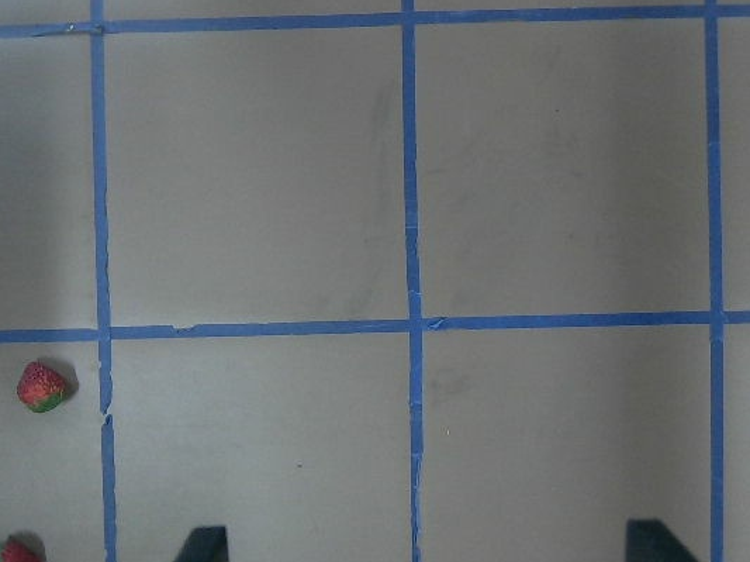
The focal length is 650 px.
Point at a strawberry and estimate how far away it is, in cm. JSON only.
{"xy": [41, 386], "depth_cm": 48.4}
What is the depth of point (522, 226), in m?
0.51
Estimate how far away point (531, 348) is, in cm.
51.1
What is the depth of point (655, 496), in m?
0.51
